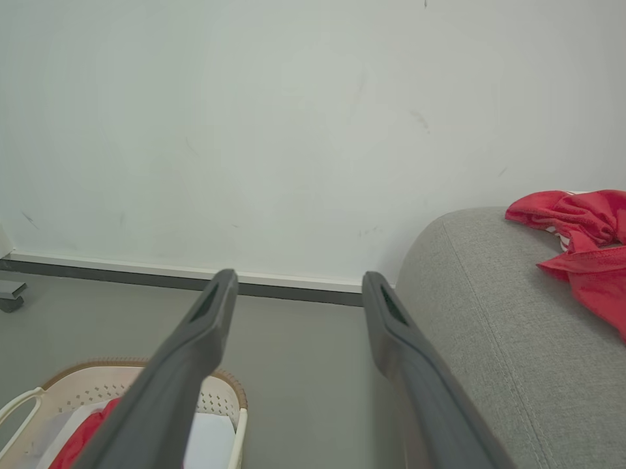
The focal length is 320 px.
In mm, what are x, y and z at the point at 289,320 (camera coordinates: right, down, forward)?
(-55, 199, 720)

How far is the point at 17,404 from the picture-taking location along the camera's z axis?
1.162 ft

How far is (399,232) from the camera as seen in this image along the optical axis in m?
0.659

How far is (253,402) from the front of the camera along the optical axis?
541 mm

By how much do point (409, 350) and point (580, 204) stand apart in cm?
36.6

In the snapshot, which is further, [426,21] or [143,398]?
[426,21]

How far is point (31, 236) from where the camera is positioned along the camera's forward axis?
2.559ft

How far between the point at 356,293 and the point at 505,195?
1.192ft

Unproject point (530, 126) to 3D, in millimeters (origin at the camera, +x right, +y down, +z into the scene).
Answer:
(358, -178, 535)

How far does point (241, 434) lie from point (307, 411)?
0.729ft

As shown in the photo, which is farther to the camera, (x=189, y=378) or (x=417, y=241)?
(x=417, y=241)

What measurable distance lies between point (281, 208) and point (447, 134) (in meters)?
0.335

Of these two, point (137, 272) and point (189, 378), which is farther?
point (137, 272)

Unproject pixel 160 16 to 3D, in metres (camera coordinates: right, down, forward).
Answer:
(-0.247, -0.353, 0.520)

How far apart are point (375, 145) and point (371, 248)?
21.5 centimetres

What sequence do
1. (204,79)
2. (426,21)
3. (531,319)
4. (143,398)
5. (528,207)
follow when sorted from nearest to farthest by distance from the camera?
(143,398) → (531,319) → (528,207) → (426,21) → (204,79)

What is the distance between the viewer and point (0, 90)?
0.604m

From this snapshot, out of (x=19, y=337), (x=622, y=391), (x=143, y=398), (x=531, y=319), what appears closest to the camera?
(x=143, y=398)

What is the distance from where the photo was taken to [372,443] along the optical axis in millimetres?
485

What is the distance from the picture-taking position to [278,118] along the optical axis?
576mm

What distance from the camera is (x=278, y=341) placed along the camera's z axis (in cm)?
66.7

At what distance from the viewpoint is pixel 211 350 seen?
0.082 meters

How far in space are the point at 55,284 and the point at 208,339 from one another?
3.236ft
